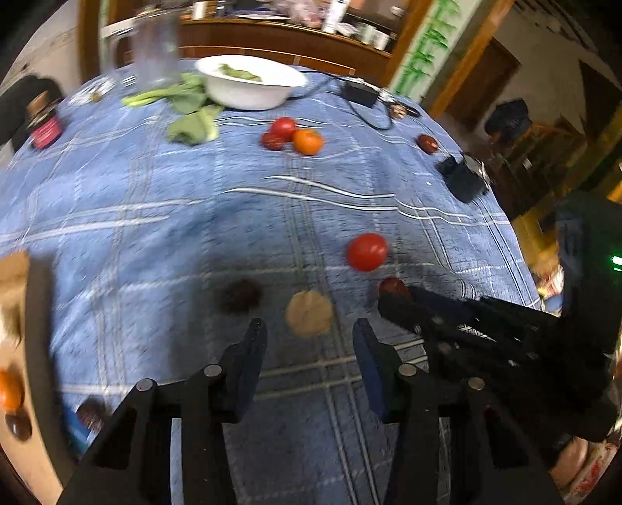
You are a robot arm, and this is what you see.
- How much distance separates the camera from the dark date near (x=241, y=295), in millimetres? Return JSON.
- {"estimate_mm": 143}
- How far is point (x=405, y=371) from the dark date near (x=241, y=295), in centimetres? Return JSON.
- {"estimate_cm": 10.5}
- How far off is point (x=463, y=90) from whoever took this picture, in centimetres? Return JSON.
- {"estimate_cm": 265.5}
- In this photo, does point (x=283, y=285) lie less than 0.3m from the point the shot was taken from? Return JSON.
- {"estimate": true}
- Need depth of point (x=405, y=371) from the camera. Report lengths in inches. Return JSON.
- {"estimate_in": 2.9}
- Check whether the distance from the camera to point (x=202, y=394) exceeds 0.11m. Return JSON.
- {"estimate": false}
